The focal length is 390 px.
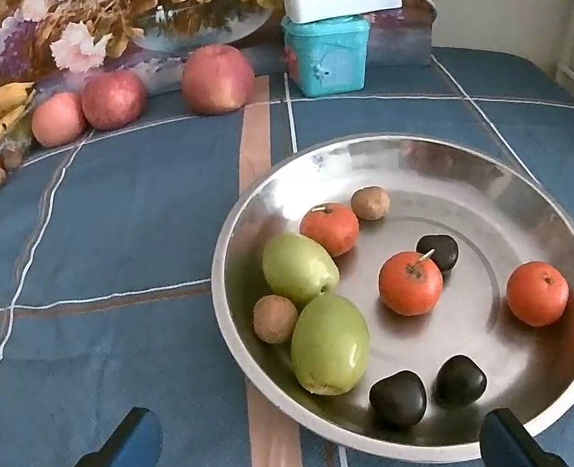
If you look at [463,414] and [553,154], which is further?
[553,154]

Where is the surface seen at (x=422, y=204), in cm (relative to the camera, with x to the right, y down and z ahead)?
(10.0, -2.4, 27.9)

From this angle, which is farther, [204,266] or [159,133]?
[159,133]

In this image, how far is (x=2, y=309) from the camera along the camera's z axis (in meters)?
0.255

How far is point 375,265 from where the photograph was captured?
247mm

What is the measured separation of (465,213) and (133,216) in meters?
0.257

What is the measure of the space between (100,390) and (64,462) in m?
0.051

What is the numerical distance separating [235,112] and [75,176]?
178mm

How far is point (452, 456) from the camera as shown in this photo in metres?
0.130

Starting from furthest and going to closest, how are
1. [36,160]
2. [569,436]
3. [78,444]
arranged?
[36,160] → [78,444] → [569,436]

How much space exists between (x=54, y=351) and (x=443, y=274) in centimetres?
26.5

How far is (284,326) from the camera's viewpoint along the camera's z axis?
0.196m

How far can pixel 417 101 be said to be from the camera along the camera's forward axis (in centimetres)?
38.9

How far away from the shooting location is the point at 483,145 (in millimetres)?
329

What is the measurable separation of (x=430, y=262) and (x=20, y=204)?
0.396 metres

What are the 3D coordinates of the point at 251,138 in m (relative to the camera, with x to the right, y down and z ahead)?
(-0.033, -0.086, 0.348)

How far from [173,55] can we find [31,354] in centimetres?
37.3

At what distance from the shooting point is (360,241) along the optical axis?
0.857 feet

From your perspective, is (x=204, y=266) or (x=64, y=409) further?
(x=204, y=266)

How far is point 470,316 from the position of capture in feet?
0.697

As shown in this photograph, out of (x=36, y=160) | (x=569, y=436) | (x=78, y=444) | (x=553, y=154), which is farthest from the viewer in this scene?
(x=36, y=160)

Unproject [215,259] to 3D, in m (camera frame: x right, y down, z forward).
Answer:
(-0.041, 0.014, 0.221)

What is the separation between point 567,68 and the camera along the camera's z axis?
47.3cm
